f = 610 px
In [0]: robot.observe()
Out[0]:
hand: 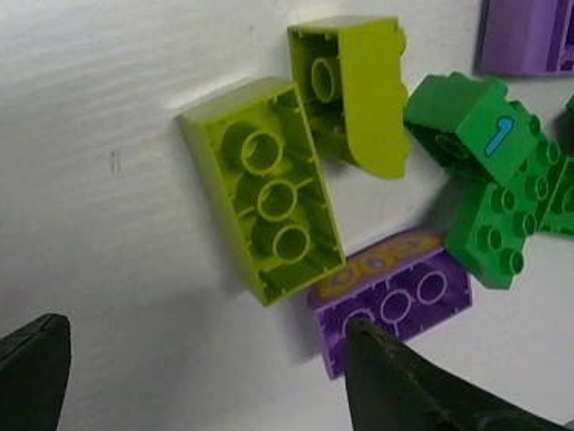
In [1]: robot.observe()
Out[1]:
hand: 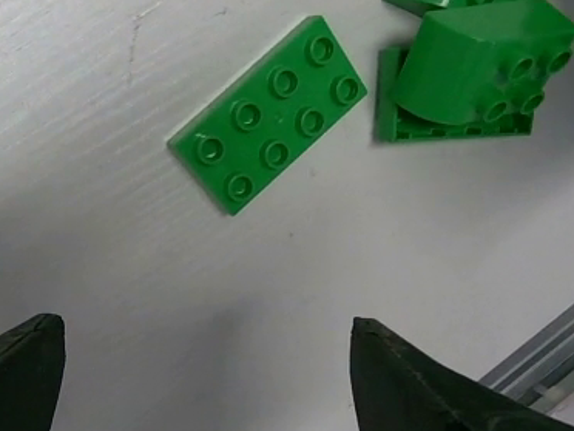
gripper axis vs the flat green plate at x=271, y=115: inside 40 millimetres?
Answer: yep
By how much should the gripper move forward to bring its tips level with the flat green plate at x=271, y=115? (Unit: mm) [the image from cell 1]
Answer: I'd say 78 millimetres.
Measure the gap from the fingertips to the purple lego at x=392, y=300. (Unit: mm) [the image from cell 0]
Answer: About 97 millimetres.
